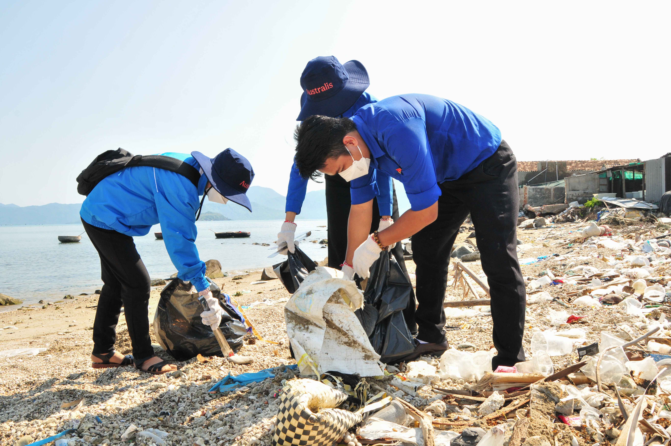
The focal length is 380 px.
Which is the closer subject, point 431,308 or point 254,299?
point 431,308

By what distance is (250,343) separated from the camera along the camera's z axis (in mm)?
3035

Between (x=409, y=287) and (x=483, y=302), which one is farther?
(x=483, y=302)

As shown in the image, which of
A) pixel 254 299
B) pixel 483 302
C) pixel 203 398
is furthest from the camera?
pixel 254 299

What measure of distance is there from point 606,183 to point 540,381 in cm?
1963

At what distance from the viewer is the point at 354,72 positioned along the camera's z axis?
8.42ft

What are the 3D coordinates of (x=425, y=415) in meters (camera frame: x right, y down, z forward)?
(0.36, 0.77, 1.54)

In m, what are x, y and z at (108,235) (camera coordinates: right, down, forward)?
(-1.47, 0.08, 2.47)

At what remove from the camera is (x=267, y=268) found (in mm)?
8430

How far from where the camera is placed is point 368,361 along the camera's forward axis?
6.23ft

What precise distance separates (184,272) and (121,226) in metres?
0.51

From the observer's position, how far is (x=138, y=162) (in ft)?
8.28

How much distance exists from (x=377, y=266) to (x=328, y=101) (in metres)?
1.06

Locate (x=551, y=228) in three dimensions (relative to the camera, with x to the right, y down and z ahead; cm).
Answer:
(752, 19, 1333)

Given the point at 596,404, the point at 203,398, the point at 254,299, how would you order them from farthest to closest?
the point at 254,299, the point at 203,398, the point at 596,404

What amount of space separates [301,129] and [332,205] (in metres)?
0.93

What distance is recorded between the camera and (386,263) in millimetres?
2281

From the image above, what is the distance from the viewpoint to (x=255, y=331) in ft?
10.7

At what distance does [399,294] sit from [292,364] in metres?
0.83

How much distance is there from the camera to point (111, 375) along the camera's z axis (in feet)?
8.42

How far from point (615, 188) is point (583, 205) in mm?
2894

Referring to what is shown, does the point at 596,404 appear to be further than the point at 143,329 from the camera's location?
No

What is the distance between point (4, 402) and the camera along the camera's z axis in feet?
7.33
